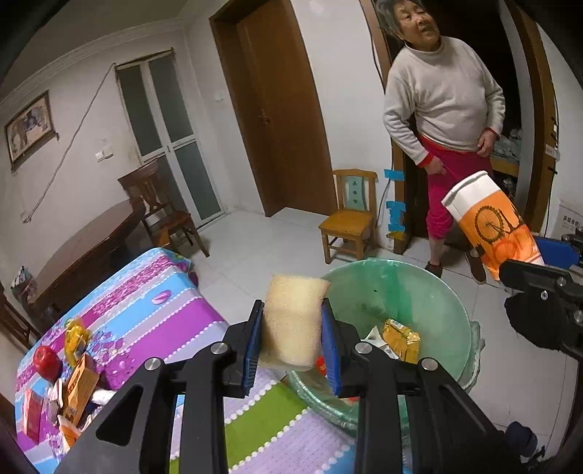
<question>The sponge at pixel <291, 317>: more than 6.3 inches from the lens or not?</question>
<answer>No.</answer>
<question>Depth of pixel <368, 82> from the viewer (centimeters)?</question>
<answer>81.1</answer>
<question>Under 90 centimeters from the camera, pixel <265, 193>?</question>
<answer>No.</answer>
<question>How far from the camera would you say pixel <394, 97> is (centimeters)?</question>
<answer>59.7</answer>
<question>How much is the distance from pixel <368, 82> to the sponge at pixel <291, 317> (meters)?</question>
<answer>1.149</answer>
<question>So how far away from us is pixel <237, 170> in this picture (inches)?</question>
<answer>80.4</answer>
